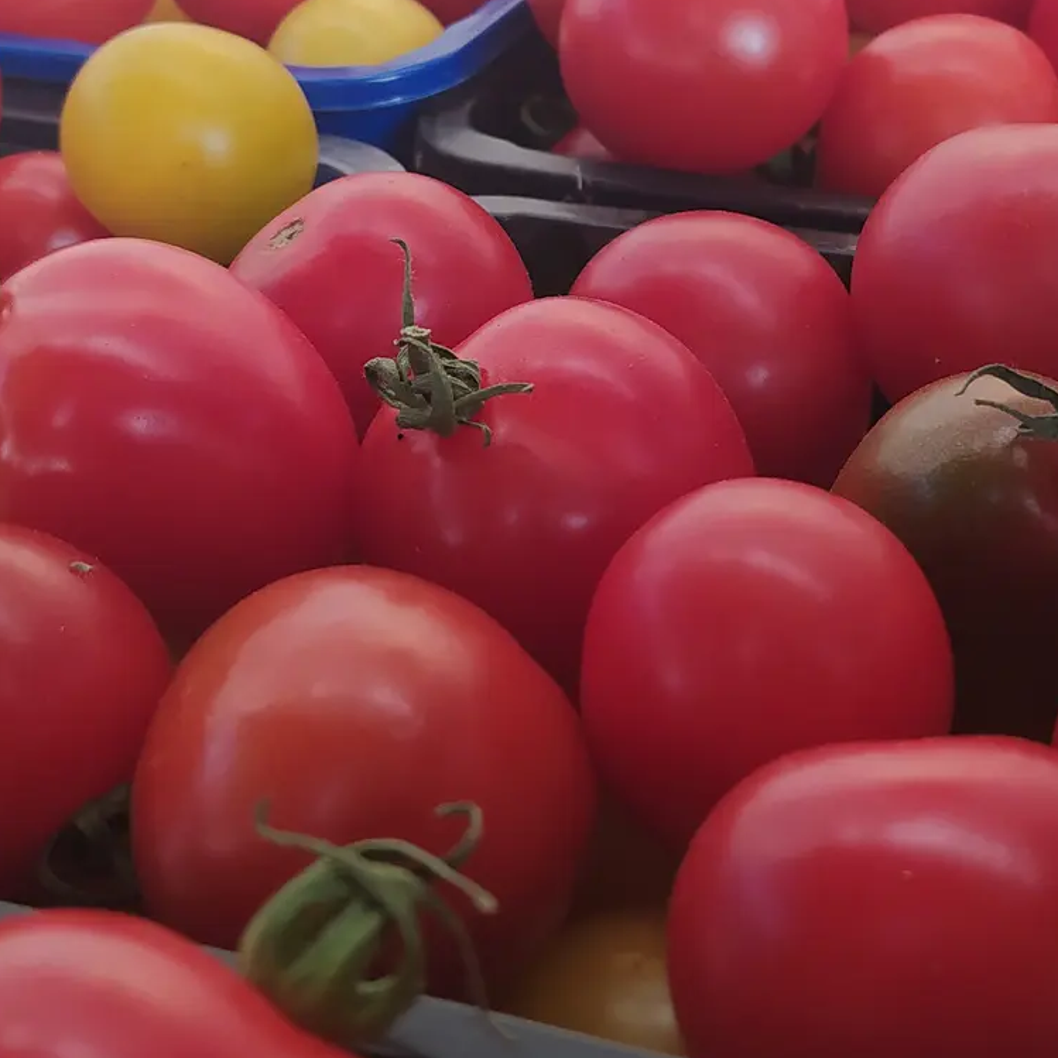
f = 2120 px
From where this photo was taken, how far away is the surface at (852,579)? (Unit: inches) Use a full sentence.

Relative to the camera, the surface at (852,579) sits at a depth of 10.9 in.

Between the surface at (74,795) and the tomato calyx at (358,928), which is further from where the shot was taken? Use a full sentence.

When the tomato calyx at (358,928) and the surface at (74,795) are compared by camera distance, the farther is the surface at (74,795).

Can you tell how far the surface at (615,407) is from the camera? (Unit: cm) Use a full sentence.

Relative to the camera, the surface at (615,407) sits at a depth of 31.1 cm.

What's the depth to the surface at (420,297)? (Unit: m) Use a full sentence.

The depth of the surface at (420,297) is 0.368 m.

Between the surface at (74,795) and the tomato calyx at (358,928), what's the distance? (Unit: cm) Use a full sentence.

The distance of the surface at (74,795) from the tomato calyx at (358,928) is about 8.1 cm.

